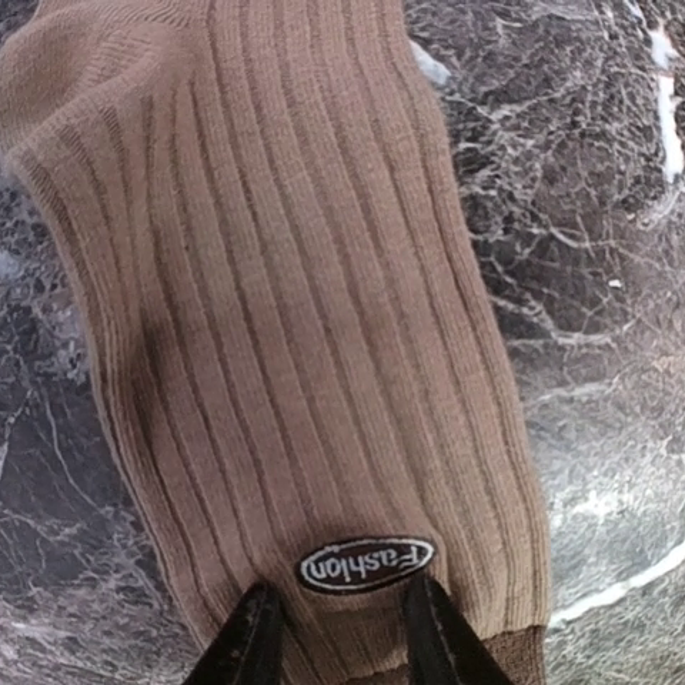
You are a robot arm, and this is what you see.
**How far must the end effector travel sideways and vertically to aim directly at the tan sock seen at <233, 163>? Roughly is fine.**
Left: 2 centimetres, up: 8 centimetres

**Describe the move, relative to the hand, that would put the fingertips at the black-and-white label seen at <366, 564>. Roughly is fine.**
Right: 0 centimetres, up: 1 centimetre, forward: 0 centimetres

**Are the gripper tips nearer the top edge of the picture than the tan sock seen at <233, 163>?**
No

